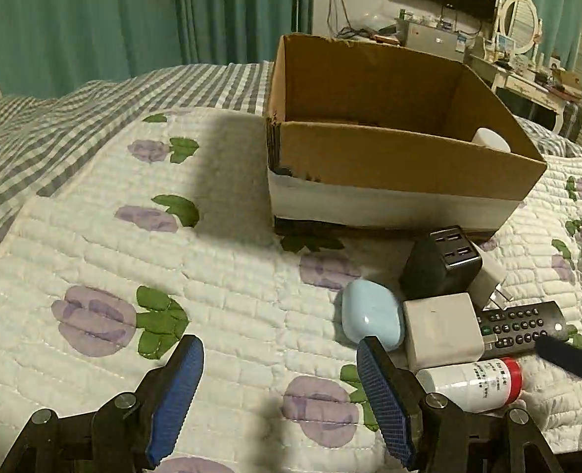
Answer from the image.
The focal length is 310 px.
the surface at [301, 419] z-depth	0.14 metres
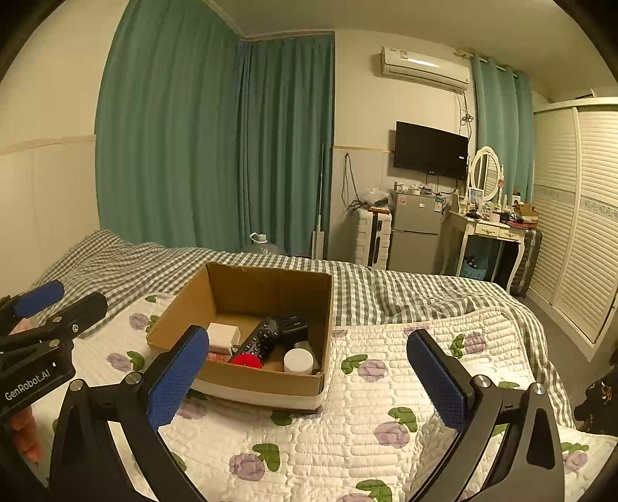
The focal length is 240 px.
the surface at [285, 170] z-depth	2.18 metres
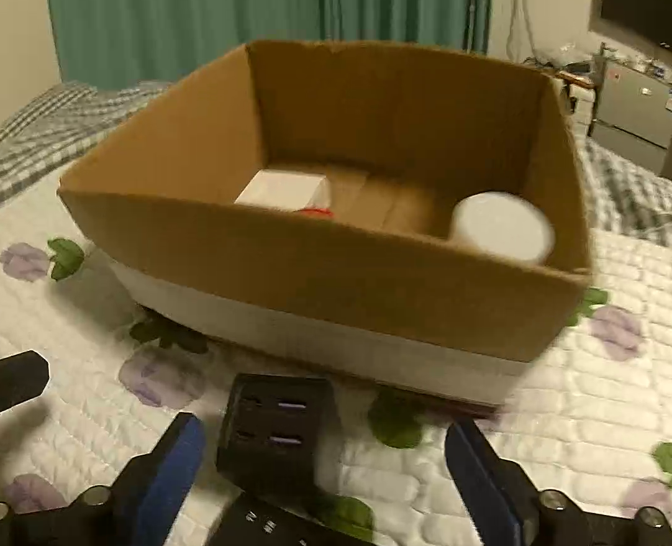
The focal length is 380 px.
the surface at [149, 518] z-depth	0.06 metres
